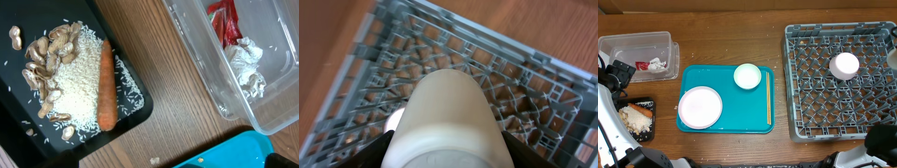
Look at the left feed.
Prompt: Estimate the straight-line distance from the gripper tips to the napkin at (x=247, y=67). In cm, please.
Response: ~20.2 centimetres.

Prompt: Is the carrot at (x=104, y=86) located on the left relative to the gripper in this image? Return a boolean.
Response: True

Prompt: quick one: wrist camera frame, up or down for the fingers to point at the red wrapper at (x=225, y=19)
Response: Up.

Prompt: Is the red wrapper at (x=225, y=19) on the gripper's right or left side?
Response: Right.

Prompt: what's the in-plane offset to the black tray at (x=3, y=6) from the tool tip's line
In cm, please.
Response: 21.6 centimetres to the left, then 6.0 centimetres up.

